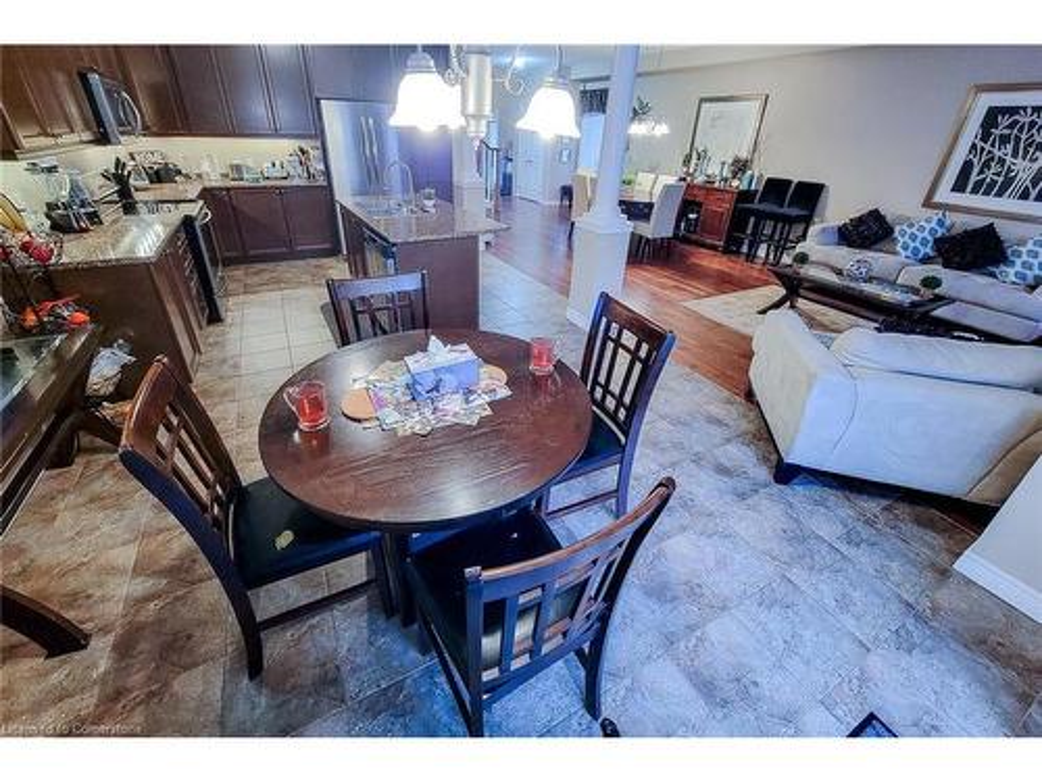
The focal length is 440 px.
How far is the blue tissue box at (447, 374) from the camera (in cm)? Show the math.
Edges: (405, 364), (481, 364)
Real size: about 23.7 cm
Size in pixels = 481 - 405 = 76 px
Distance = focal length * real size / size in pixels = 440 * 23.7 / 76 = 137.2 cm
